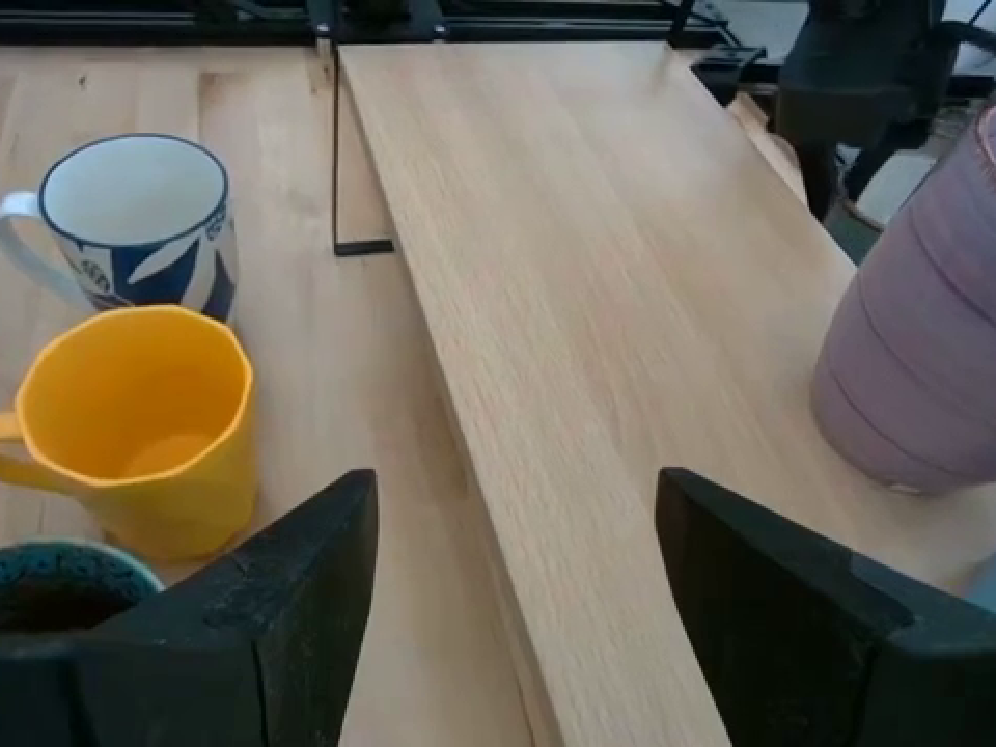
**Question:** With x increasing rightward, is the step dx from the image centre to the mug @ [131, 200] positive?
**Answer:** no

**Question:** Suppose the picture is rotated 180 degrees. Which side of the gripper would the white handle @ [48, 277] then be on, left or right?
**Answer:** right

